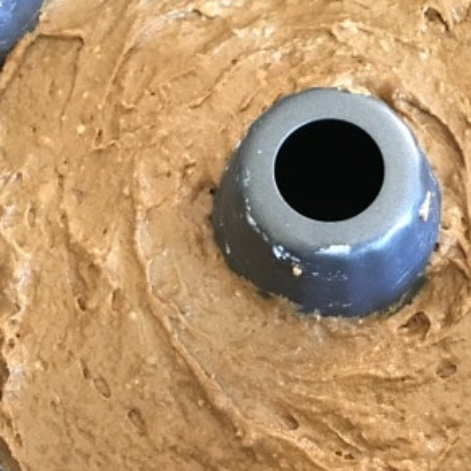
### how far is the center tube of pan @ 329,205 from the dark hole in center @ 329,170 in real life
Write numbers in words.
Eleven millimetres.

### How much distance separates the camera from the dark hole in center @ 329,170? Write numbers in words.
Four hundred forty-six millimetres.

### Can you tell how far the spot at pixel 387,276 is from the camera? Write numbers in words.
Four hundred seventeen millimetres.

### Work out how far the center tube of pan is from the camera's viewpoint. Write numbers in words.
Four hundred forty-nine millimetres.

